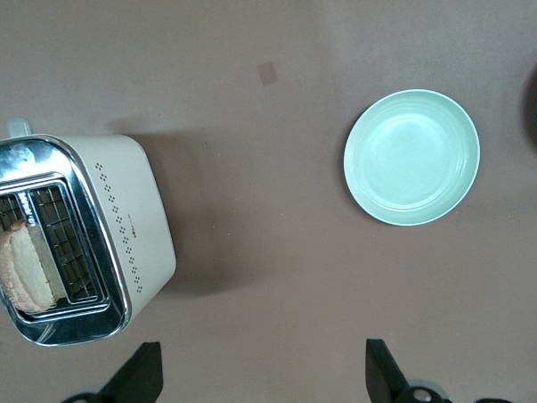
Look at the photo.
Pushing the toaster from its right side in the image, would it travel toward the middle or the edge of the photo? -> the edge
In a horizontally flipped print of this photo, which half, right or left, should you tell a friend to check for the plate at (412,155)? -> left
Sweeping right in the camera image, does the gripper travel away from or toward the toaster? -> away from
